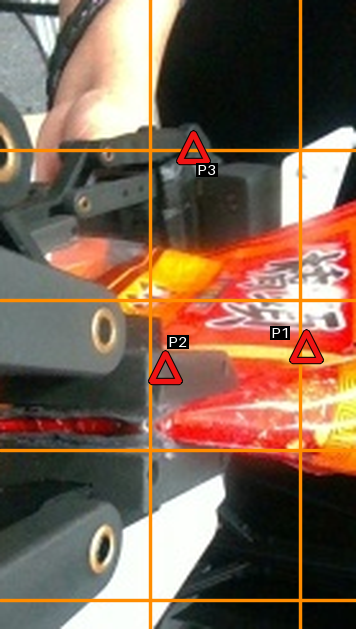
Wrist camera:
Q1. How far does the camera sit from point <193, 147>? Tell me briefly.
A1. It's about 25.0 centimetres away.

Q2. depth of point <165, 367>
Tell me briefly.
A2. It's 8.6 centimetres away.

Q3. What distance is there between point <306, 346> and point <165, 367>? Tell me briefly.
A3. Roughly 4.3 centimetres in a straight line.

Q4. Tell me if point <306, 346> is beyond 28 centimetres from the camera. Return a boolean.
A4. False

